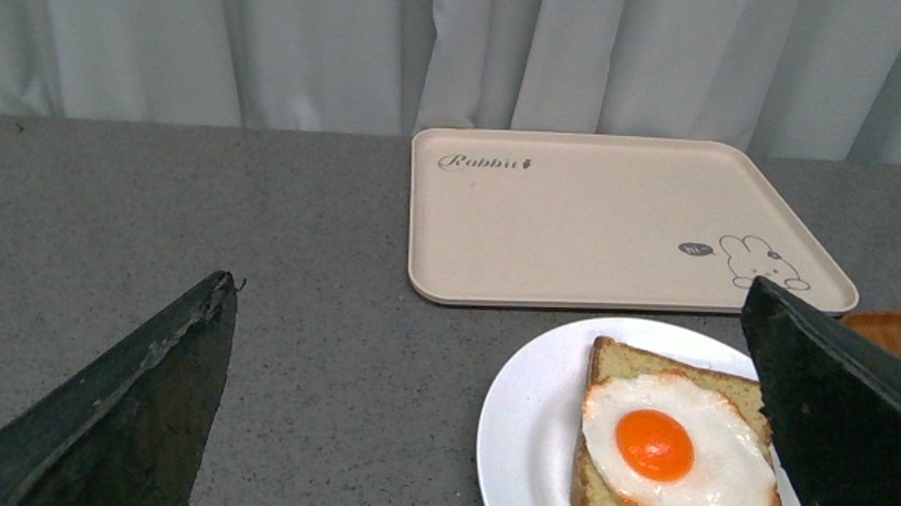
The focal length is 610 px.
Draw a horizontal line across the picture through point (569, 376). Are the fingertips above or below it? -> above
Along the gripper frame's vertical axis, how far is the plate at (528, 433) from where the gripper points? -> down 9.7 in
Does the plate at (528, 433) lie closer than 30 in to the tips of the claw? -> yep
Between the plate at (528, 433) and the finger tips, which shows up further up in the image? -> the finger tips
